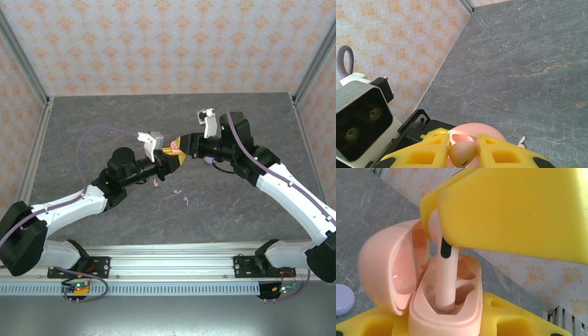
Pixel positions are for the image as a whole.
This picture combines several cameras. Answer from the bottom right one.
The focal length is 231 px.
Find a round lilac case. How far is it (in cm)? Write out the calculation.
Position in the image: (336, 299)
Edge pixels: (337, 284), (337, 316)
Size in the image = 316 − 284 = 32 px
True size ≈ 4.7 cm
Distance from the camera = focal length × true size ÷ size in the image = 231 × 4.7 ÷ 32 = 33.9 cm
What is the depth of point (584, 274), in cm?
60.6
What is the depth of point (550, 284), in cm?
65.1
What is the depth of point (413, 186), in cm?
79.0
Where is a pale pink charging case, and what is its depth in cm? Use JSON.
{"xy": [445, 321], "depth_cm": 5.7}
